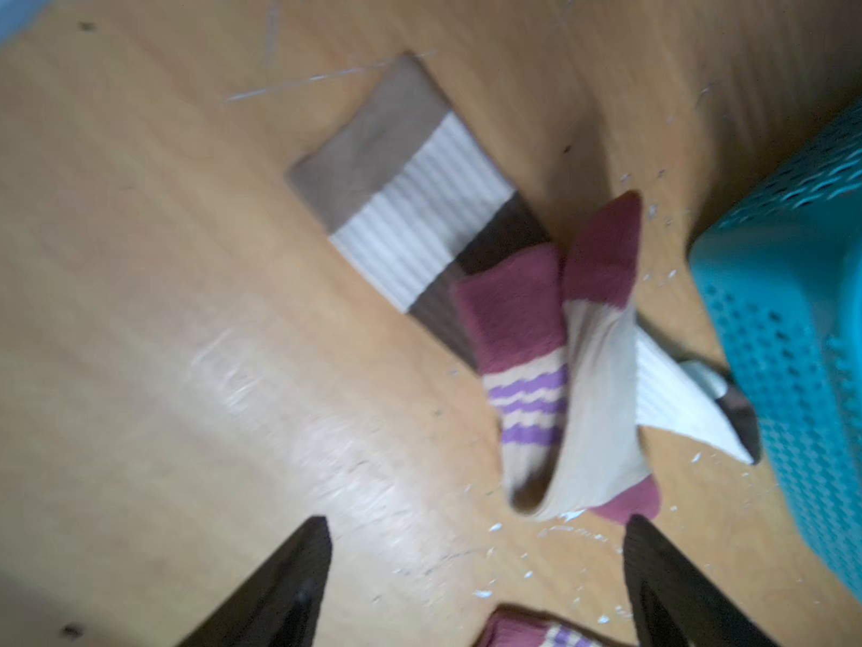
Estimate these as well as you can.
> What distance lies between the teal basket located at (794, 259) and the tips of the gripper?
about 15.2 centimetres
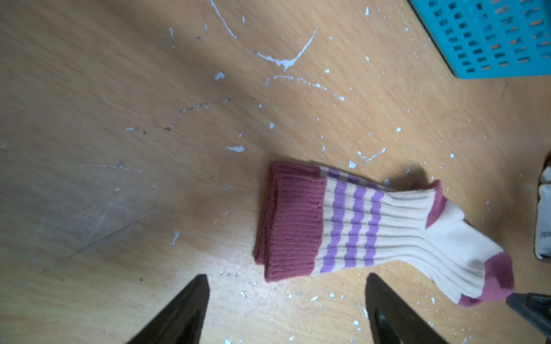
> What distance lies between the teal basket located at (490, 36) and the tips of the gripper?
about 26.0 centimetres
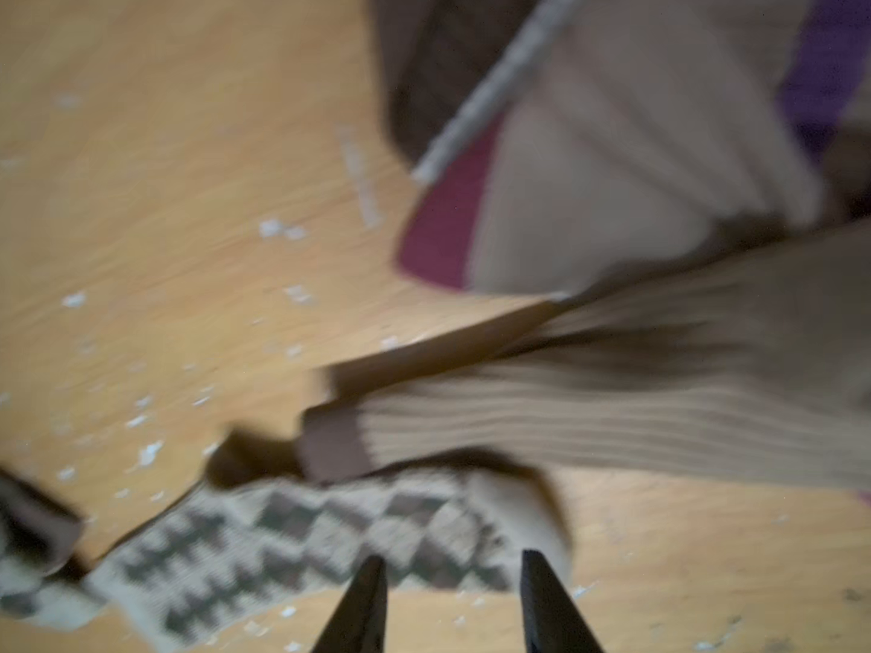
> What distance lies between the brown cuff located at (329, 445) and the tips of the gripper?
about 8.2 centimetres
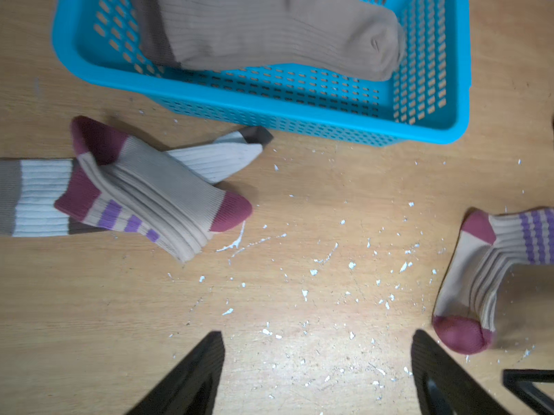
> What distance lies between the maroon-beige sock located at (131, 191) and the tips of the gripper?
about 21.9 centimetres
